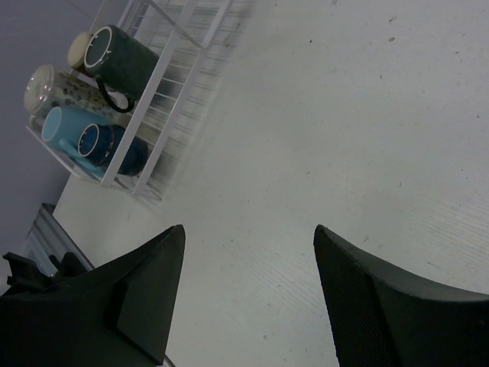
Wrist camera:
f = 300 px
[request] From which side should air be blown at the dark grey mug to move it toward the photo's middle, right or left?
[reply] Left
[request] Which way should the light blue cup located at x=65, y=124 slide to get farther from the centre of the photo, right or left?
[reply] Left
